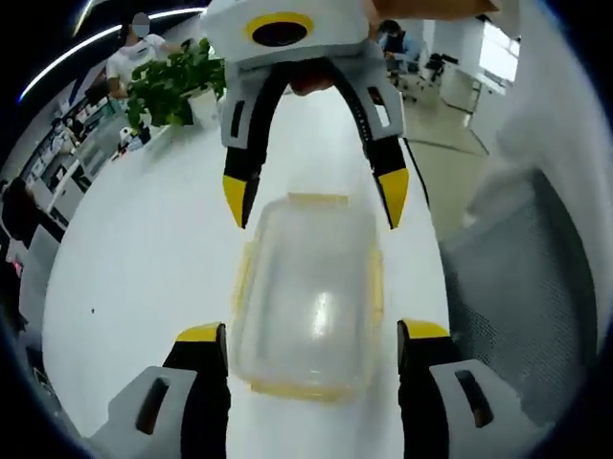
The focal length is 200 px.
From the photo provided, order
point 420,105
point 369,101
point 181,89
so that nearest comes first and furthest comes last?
point 369,101 < point 181,89 < point 420,105

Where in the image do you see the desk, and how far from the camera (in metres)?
(144, 277), 0.239 metres

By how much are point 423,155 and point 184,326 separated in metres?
1.957

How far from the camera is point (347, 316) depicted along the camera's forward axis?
204mm

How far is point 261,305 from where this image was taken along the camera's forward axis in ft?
0.711

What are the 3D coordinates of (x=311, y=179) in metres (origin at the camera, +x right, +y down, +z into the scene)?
(0.001, -0.083, 0.319)

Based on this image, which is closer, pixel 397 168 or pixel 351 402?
pixel 397 168

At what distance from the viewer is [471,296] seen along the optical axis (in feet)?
0.612

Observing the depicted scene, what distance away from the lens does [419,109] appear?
209.6cm

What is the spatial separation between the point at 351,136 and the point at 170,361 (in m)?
0.440

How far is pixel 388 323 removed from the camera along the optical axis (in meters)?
0.195

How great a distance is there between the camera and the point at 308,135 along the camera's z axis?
15.54 inches

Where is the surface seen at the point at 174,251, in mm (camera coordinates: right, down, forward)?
(-212, 31, 263)

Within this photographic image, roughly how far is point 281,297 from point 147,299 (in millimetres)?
215

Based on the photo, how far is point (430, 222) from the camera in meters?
0.261

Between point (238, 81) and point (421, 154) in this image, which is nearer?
point (238, 81)

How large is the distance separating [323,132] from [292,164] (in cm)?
12.5

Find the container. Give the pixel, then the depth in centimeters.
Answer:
[307, 300], 21.7 centimeters

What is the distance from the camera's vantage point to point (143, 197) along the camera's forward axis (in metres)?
0.346
